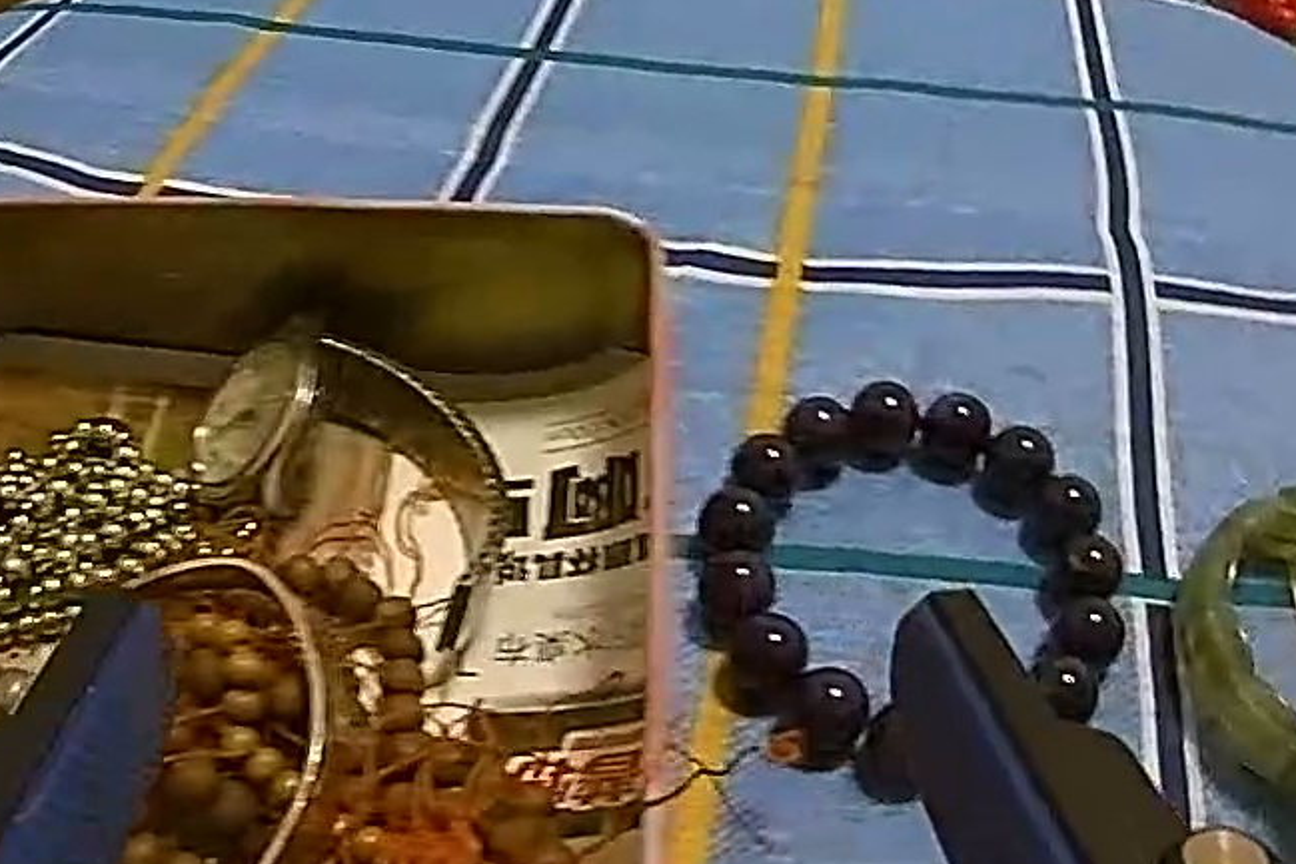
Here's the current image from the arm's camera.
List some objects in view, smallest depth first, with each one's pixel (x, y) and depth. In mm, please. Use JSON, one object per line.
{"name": "dark bead bracelet", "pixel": [821, 715], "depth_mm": 179}
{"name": "silver wristwatch", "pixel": [248, 433], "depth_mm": 216}

